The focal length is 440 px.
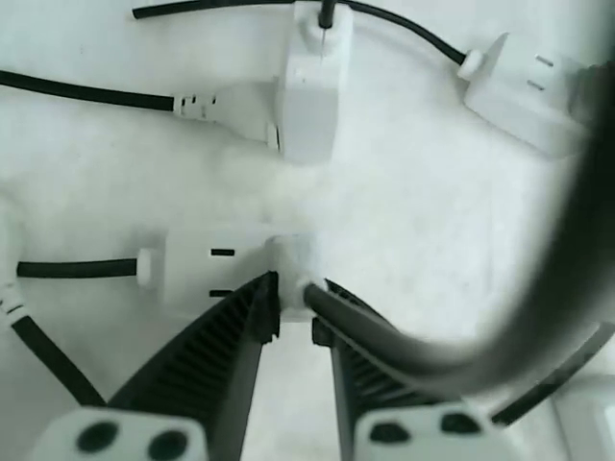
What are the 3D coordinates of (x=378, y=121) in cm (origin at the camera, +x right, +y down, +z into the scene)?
(2.9, -3.9, 16.7)

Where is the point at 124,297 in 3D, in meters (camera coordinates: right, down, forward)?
(-0.058, 0.024, 0.142)

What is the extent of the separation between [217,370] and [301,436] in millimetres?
61

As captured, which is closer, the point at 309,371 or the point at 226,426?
the point at 226,426

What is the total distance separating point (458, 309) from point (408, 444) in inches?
3.70

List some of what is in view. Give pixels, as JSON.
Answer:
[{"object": "white socket", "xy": [309, 91]}]

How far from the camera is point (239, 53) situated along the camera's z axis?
0.16 metres

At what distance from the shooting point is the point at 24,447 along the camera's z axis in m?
0.13

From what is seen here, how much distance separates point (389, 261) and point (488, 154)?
59mm

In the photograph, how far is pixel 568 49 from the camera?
7.24 inches

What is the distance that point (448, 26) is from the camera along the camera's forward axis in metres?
0.18

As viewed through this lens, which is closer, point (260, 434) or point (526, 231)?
point (260, 434)

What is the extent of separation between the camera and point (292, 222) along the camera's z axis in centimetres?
15.5

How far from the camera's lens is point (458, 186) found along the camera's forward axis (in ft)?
0.55

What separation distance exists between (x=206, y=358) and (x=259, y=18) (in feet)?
0.42

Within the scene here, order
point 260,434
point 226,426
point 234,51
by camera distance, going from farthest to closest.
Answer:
point 234,51 > point 260,434 > point 226,426

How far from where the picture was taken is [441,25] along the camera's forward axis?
0.577 feet

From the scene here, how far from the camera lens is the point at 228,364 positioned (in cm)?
9.4
